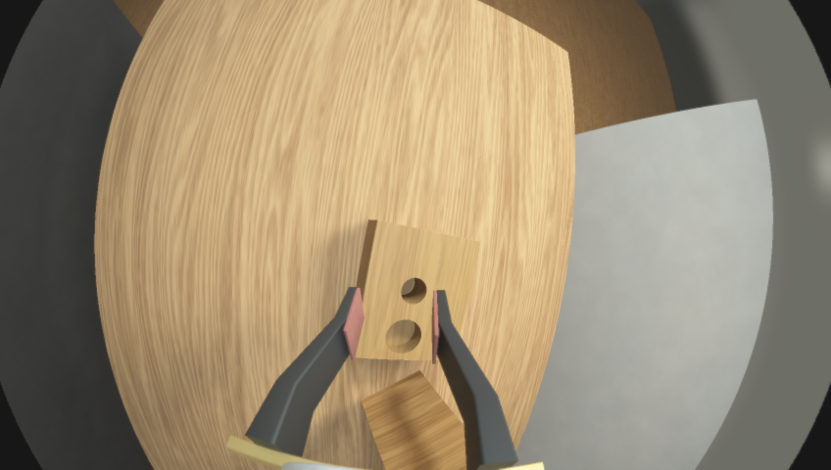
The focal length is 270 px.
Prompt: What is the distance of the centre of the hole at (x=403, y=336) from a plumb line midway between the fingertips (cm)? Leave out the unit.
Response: 4.5

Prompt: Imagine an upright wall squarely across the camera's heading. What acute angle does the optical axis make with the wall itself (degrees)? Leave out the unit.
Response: 20

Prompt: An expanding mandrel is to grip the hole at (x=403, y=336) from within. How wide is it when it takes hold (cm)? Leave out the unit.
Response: 2.9

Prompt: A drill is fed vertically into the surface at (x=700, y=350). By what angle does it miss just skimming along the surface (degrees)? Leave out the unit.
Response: 0

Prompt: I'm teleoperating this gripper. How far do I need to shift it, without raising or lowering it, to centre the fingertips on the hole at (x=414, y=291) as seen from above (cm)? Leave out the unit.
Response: 2.6

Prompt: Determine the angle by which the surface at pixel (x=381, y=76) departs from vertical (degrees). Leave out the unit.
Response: 90

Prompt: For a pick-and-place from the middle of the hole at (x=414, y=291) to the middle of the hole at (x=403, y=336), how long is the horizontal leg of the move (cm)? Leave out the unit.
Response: 3.7

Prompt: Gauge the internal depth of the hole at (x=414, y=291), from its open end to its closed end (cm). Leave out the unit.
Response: 2.7

